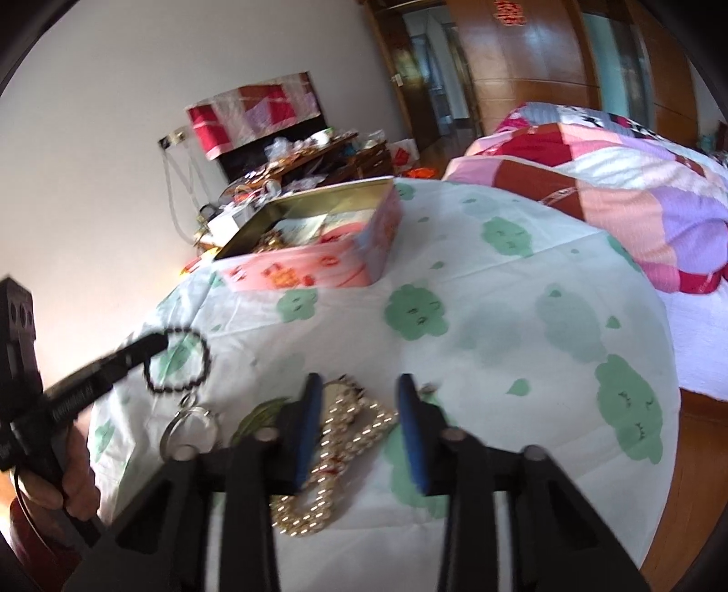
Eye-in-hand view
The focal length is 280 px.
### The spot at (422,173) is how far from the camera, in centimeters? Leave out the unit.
214.3

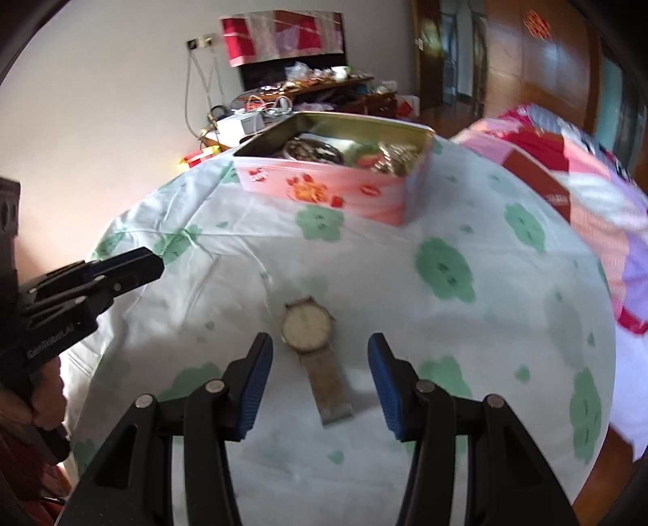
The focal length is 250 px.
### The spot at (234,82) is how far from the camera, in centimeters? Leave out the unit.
111.3

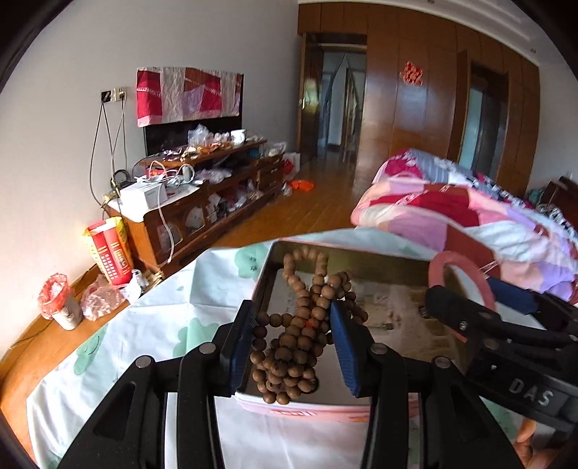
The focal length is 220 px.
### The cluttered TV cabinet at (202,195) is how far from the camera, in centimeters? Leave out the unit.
114.6

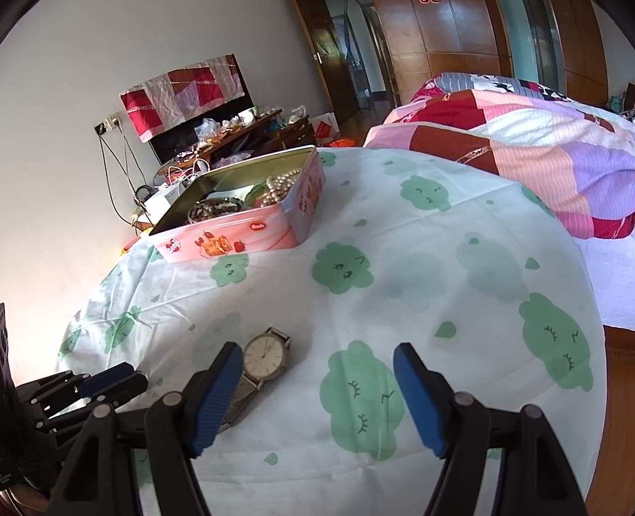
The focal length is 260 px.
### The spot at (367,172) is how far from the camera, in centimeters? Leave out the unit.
31.4

